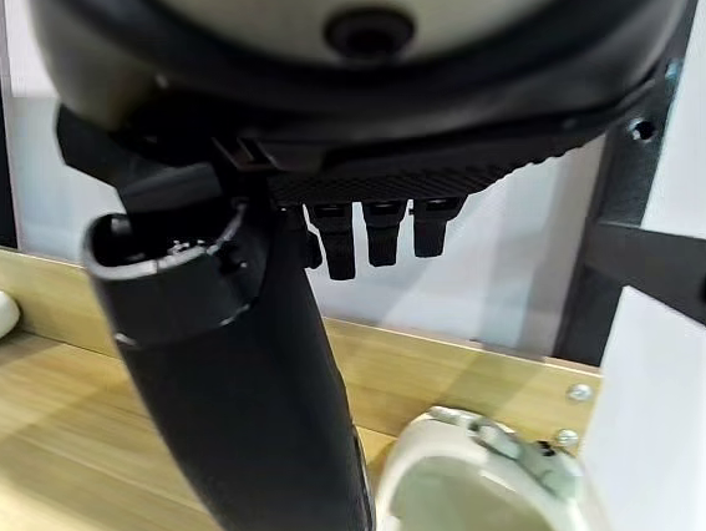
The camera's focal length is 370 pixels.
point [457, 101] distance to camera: 5 cm
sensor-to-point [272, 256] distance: 6 cm
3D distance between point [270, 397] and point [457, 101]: 6 cm
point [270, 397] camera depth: 7 cm
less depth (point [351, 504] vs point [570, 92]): Point [570, 92]
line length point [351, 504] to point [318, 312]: 5 cm
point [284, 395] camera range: 7 cm
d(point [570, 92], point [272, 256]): 5 cm
